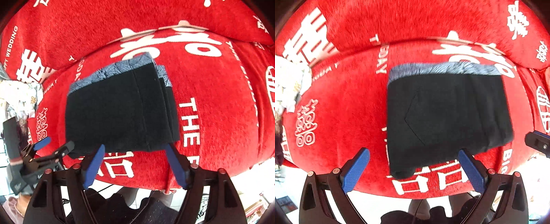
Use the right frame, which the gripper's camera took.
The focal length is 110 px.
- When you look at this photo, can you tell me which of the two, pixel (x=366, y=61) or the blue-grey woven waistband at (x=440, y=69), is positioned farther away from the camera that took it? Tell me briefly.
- Pixel (x=366, y=61), I'd say.
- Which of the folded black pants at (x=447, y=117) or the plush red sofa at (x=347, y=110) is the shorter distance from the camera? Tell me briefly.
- The folded black pants is in front.
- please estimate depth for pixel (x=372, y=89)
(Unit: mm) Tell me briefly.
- Estimated at 302mm.
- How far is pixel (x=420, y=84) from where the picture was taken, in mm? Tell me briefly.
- It's about 187mm away.
